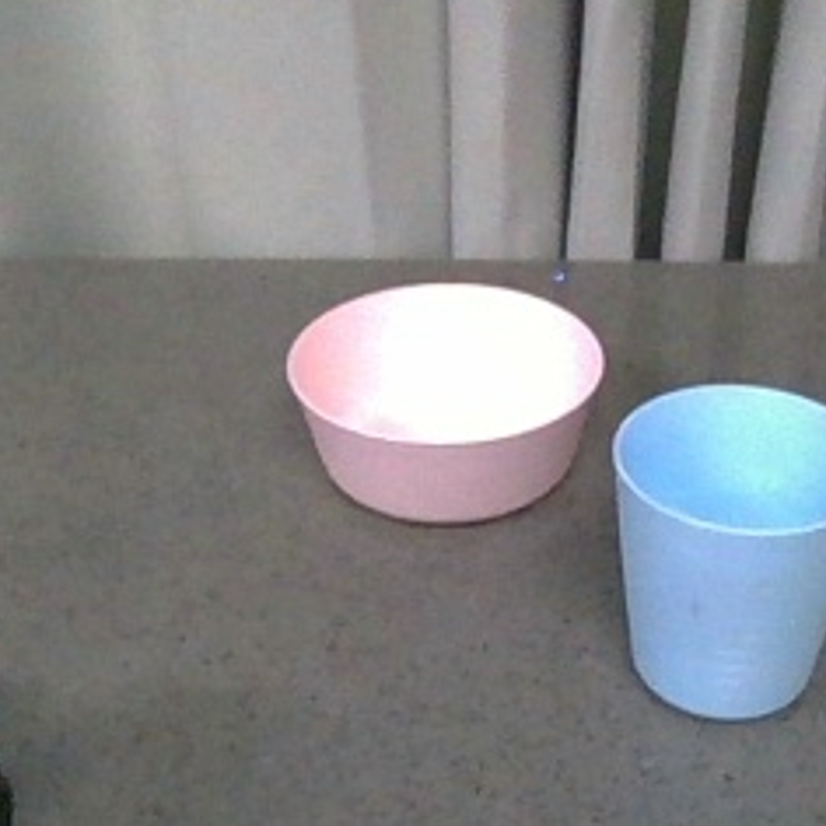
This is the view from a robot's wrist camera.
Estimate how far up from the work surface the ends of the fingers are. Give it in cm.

around 22.8 cm

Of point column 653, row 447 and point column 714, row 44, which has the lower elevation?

point column 653, row 447

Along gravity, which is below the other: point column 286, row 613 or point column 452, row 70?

point column 286, row 613

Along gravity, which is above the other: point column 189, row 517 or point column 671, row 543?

point column 671, row 543

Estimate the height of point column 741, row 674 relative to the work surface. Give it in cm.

around 2.1 cm

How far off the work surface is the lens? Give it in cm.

around 30.1 cm

